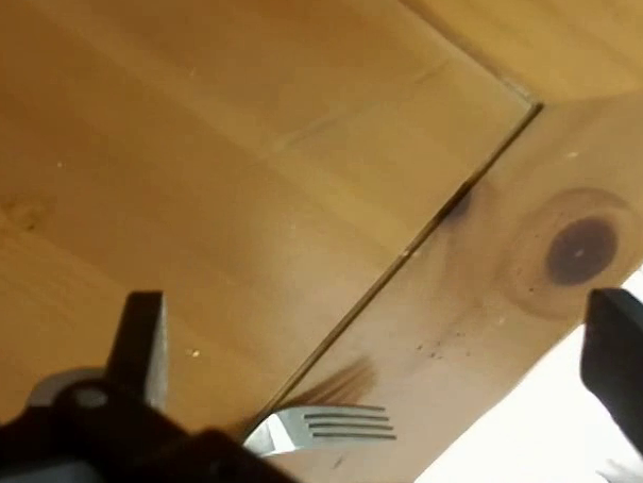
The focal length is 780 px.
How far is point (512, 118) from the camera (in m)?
0.29
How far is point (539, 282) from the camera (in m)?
0.31
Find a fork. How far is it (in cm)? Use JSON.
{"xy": [328, 428], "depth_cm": 33.3}
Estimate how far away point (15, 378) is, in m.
0.33
